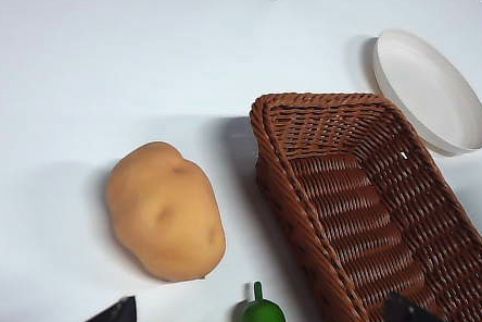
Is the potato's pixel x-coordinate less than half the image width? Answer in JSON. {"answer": "yes"}
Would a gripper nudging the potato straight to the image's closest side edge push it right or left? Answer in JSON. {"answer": "left"}
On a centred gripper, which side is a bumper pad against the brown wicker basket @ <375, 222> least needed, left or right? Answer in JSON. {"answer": "left"}
